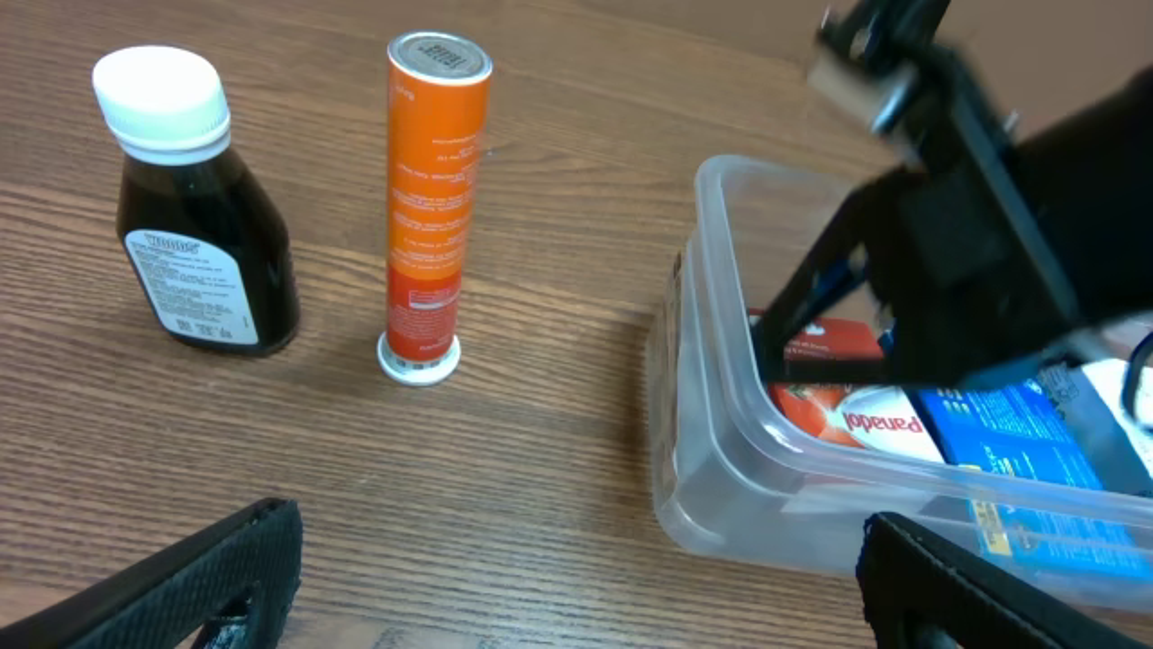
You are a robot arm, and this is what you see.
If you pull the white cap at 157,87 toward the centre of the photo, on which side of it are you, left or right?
right
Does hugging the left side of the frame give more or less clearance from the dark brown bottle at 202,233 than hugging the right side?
less
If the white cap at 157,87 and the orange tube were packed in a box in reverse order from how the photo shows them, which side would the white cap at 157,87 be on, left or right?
right
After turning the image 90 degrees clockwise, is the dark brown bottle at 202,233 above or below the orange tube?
above
